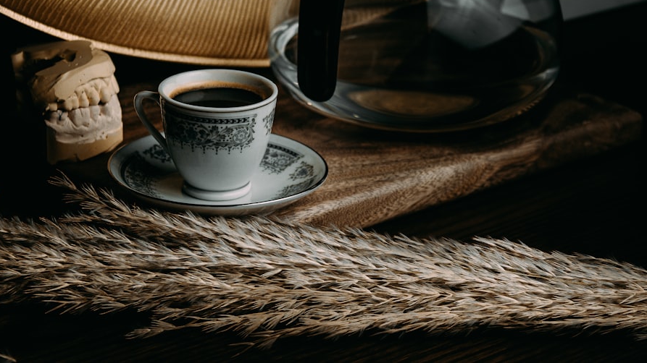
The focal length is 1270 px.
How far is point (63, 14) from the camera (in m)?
0.85
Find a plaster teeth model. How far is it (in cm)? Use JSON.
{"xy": [72, 97], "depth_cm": 71.3}
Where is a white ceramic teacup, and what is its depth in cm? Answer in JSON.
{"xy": [214, 128], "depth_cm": 67.1}
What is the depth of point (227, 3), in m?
0.91
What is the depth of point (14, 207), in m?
0.70
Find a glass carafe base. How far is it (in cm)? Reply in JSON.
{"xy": [424, 77], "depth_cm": 78.7}
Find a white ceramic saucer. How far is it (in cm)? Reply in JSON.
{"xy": [266, 184], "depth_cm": 71.4}
